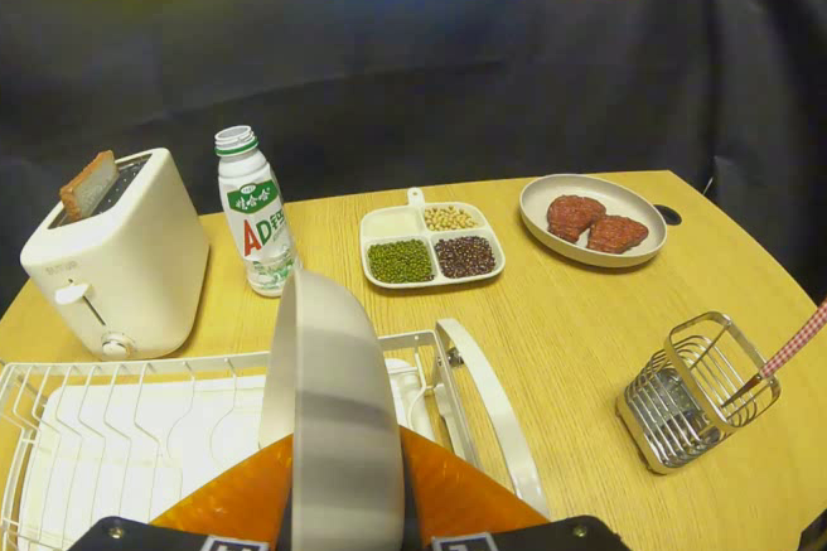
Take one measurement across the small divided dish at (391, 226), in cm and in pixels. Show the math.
Real span ≈ 15.9 cm
Edge pixels: (359, 244), (492, 230)
Span in pixels = √((492 − 359)² + (244 − 230)²) = 134 px
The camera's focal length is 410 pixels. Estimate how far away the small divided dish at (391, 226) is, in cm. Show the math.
Depth = focal length × real span / span in pixels = 410 × 15.9 / 134 = 48.6 cm
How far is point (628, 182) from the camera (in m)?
0.55
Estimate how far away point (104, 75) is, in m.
0.49
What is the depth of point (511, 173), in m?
0.74
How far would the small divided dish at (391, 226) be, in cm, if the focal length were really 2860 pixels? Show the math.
Depth = focal length × real span / span in pixels = 2860 × 15.9 / 134 = 339.4 cm
